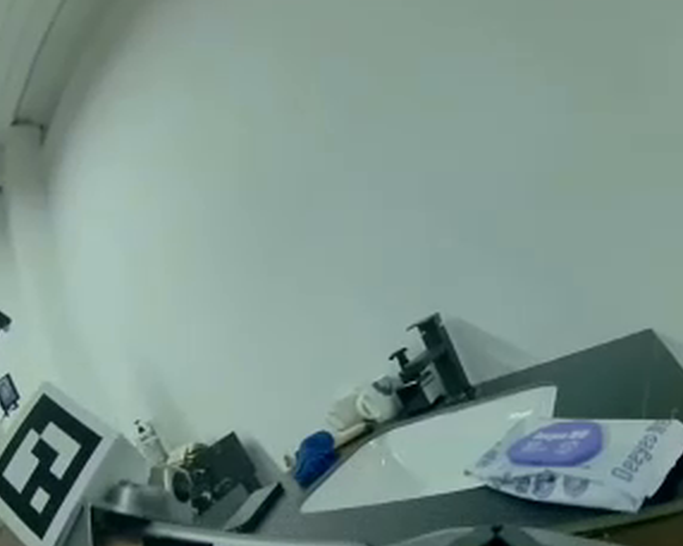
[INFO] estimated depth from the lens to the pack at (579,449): 22.9 centimetres
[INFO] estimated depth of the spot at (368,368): 83.6 centimetres
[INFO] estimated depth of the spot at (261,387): 106.9 centimetres
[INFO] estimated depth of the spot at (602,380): 39.1 centimetres
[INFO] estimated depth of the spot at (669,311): 45.1 centimetres
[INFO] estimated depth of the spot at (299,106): 90.6 centimetres
